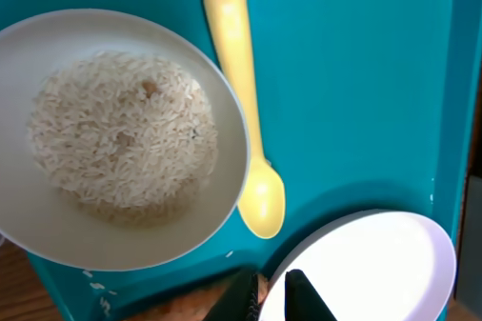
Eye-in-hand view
Find the left/right offset of the rice bowl at [110, 143] relative to the tips of the gripper.
Maybe 3.4 in to the left.
